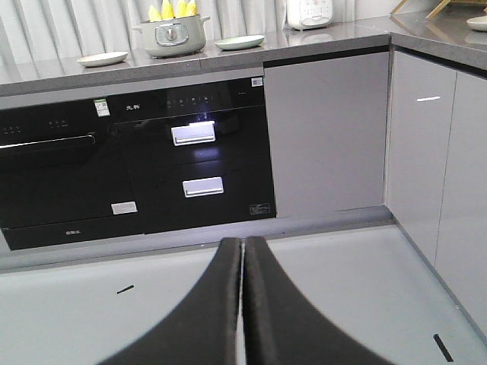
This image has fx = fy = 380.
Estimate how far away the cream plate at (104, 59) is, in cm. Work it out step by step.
Actual size: about 17.8 cm
Endpoints: (79, 63), (126, 56)
Size in the image = sqrt((126 - 79)^2 + (63 - 56)^2) = 48 px
Distance from the camera = focal length * actual size / size in the image = 380 * 17.8 / 48 = 140.9 cm
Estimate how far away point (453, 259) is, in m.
1.113
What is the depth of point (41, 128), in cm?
144.8
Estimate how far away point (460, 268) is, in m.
1.078
